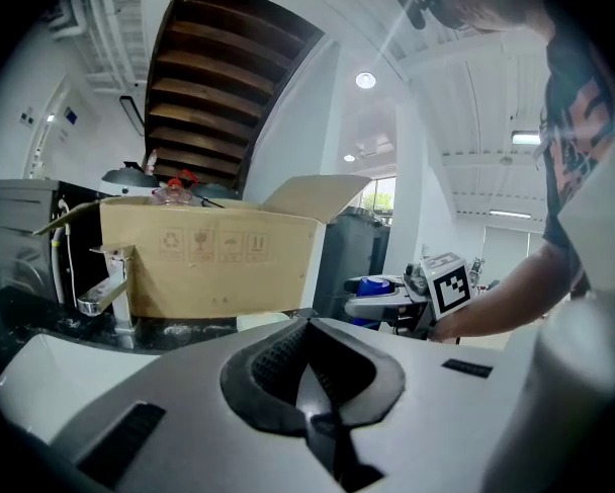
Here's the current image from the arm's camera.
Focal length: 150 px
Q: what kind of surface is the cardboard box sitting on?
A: a dark countertop next to a sink
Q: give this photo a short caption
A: open cardboard box beneath a wooden staircase
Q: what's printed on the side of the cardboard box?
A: there's a row of square handling symbols printed on it.
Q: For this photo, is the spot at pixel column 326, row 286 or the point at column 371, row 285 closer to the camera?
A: point at column 371, row 285
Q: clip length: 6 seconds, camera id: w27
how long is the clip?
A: the clip is 6 seconds long.
